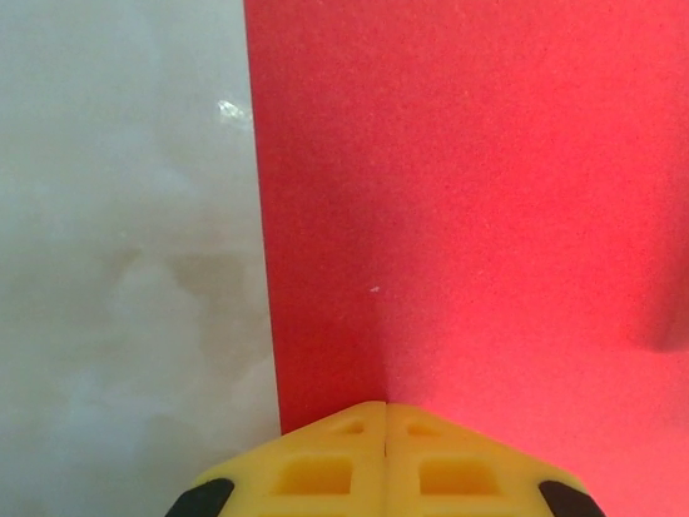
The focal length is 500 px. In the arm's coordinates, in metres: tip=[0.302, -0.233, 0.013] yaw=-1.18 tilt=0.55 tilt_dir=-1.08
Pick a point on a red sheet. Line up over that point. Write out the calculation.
Red sheet: at (525, 174)
Spot straight below the gripper: (384, 424)
Offset right in the image ≈ 0.029 m
Offset up in the image ≈ 0.046 m
Image right, in the arm's axes = (cos(yaw), sin(yaw)) = (cos(-1.18), sin(-1.18)) = (0.381, -0.925)
Image up, in the arm's axes = (-sin(yaw), cos(yaw)) = (0.925, 0.381)
Move = offset right × image right + offset up × image up = 0.029 × (0.381, -0.925) + 0.046 × (0.925, 0.381) = (0.054, -0.009) m
New position = tip + move = (0.302, -0.233) + (0.054, -0.009) = (0.356, -0.242) m
Distance to move = √(0.054² + (-0.009)²) = 0.055 m
Lined up before moving (within 0.02 m)? 0.055 ≥ 0.02, so no
